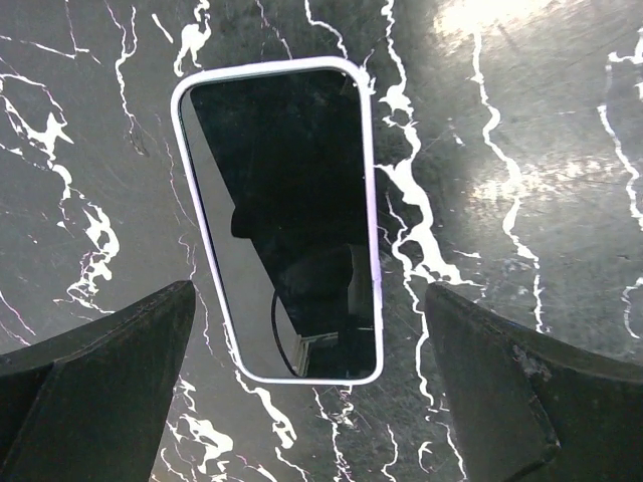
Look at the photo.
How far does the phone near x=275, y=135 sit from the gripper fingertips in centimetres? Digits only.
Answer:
6.4
